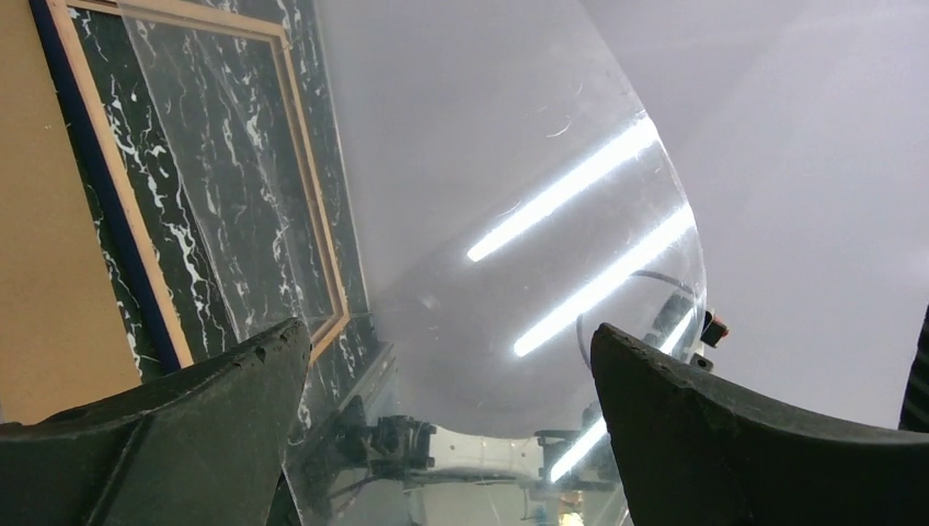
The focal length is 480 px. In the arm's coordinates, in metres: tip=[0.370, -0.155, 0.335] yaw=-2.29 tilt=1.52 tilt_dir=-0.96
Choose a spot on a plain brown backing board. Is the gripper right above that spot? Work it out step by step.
Plain brown backing board: at (66, 358)
Going straight down, the gripper lands: left of the image
Error right in the image ≈ 0.128 m
Error up in the image ≈ 0.038 m
Image right, in the arm's axes = (cos(yaw), sin(yaw)) = (cos(-2.29), sin(-2.29)) = (-0.659, -0.752)
Image up, in the arm's axes = (-sin(yaw), cos(yaw)) = (0.752, -0.659)
Move = error right * image right + error up * image up = 0.128 * (-0.659, -0.752) + 0.038 * (0.752, -0.659) = (-0.056, -0.121) m
Target = tip + move = (0.370, -0.155) + (-0.056, -0.121) = (0.314, -0.276) m
Distance to move = sqrt((-0.056)^2 + (-0.121)^2) = 0.133 m
Lined up (within 0.02 m)? 0.133 >= 0.02, so no
